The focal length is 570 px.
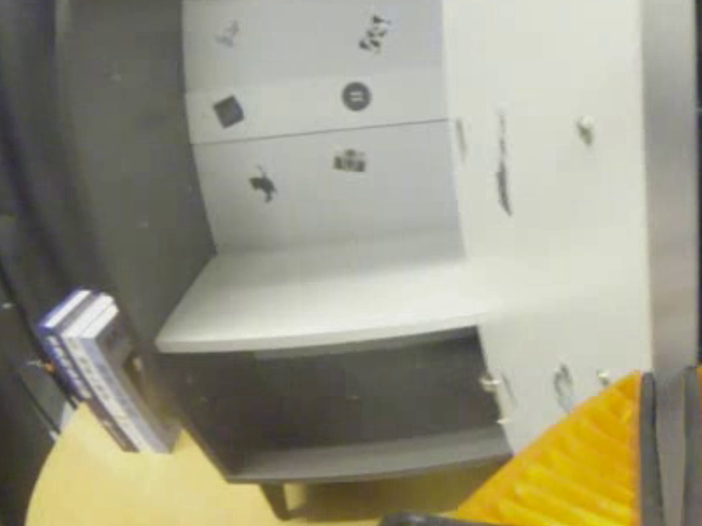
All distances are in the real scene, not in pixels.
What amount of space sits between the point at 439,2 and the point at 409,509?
744 millimetres

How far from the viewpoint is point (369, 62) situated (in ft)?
2.385

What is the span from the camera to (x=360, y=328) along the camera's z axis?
53.9cm

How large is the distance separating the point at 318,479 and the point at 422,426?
0.151m

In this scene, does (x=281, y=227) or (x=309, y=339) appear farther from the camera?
(x=281, y=227)

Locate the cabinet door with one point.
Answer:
(567, 78)

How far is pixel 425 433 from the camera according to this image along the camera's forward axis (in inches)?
25.74

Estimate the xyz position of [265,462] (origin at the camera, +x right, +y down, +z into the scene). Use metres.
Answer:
(-0.131, 0.263, 0.653)

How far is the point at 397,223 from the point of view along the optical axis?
0.799 metres

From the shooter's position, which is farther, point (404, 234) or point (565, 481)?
point (404, 234)

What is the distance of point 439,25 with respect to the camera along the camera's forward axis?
70.2 centimetres

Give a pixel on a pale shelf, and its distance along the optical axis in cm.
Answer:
(322, 297), 62.0 cm

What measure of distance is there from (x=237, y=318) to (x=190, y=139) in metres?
0.315

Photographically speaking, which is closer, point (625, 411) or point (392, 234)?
point (625, 411)

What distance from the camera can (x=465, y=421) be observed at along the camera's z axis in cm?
65.6

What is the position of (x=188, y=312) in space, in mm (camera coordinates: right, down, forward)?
(-188, 67, 625)

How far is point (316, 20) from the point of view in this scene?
2.336 ft

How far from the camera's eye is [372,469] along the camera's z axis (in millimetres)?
612

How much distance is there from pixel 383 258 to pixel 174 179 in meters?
0.285

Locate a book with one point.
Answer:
[102, 367]
